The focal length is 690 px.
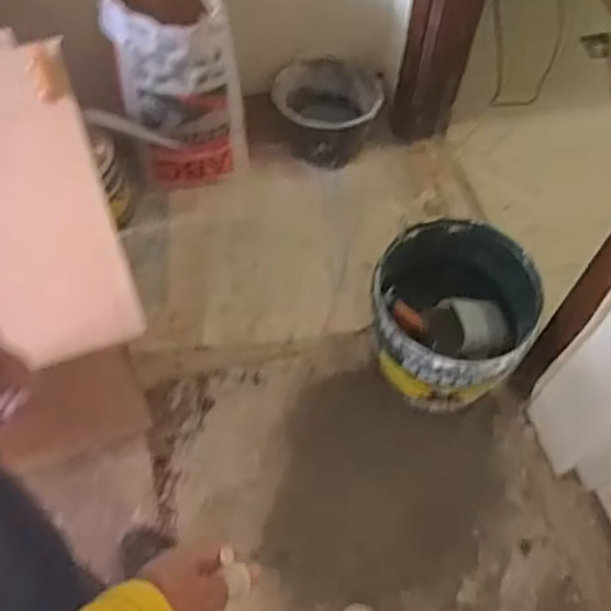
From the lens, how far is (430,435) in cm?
141.2

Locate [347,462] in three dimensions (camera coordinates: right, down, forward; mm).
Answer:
(87, 321, 1422)

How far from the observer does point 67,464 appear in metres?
1.357

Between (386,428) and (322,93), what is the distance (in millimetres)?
943

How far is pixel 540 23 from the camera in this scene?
1.664 metres

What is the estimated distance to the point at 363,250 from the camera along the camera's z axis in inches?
67.03

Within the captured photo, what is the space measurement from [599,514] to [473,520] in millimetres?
254

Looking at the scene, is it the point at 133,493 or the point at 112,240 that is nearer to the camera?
the point at 112,240

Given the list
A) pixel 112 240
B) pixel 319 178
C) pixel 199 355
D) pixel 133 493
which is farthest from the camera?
pixel 319 178

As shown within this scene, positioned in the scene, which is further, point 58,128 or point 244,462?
point 244,462

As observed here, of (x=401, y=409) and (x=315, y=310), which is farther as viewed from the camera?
(x=315, y=310)

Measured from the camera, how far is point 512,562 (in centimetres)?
135.2

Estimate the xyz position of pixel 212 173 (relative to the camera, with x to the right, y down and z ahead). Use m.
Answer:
(-0.240, -0.343, 1.792)

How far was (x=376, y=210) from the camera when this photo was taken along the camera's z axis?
177.5 cm

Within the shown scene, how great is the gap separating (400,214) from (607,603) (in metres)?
0.976

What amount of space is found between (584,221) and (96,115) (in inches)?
47.87

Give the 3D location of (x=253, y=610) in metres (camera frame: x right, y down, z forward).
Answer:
(-0.097, 0.569, 1.302)

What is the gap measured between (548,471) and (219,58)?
1139 millimetres

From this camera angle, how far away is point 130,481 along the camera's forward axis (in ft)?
4.613

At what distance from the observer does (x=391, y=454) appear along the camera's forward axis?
1.407 meters

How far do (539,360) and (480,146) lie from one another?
70.5cm

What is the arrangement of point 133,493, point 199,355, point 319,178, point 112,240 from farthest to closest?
point 319,178, point 199,355, point 133,493, point 112,240

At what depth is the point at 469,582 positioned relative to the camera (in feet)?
4.393
